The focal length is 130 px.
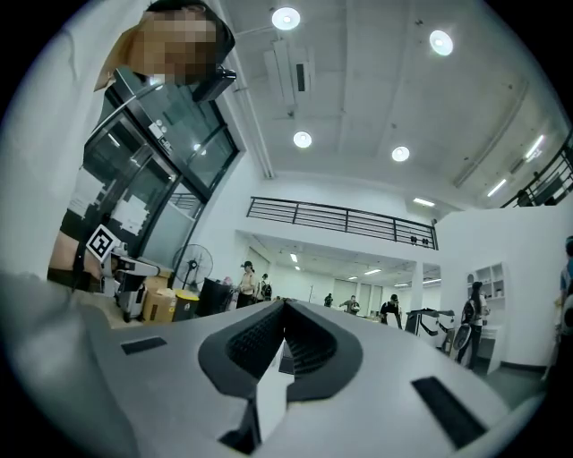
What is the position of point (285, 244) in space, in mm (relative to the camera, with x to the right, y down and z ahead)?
(-14, 416, 4572)

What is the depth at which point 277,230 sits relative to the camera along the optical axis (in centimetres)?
426.9

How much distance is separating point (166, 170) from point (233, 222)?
2317mm

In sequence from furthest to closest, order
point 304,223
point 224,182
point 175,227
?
point 304,223, point 224,182, point 175,227

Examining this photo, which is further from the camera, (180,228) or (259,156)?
(259,156)

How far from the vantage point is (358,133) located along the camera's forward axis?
3.470 meters

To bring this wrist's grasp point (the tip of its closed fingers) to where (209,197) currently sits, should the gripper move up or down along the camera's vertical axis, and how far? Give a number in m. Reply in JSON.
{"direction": "up", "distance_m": 1.004}

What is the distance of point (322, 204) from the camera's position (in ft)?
14.206

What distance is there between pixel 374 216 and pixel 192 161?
5.468m

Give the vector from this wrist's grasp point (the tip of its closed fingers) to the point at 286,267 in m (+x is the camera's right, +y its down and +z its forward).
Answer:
(0.030, 1.625, 6.306)

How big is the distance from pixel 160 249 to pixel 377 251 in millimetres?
5534

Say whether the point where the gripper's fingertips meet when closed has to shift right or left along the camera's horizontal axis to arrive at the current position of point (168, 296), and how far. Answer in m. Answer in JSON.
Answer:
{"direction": "left", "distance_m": 1.631}

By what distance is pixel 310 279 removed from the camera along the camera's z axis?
6003 mm

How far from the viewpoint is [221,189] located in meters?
3.381

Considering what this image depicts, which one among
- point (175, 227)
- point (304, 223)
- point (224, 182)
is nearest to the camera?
point (175, 227)

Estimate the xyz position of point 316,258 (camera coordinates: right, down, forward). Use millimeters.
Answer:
(1170, 1003, 4969)

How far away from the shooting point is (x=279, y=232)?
423.4cm

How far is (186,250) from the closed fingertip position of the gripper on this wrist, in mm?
3429

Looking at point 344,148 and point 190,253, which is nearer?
point 190,253

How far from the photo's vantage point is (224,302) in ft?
9.151

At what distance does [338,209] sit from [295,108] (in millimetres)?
3474

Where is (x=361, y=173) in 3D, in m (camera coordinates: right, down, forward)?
(2.746, -2.130, 4.286)

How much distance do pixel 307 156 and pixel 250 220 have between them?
318.9 centimetres

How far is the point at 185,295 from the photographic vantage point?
1.770 m

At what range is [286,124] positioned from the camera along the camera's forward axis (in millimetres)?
3720

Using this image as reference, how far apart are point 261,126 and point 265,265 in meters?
5.776

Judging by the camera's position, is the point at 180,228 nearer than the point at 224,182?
Yes
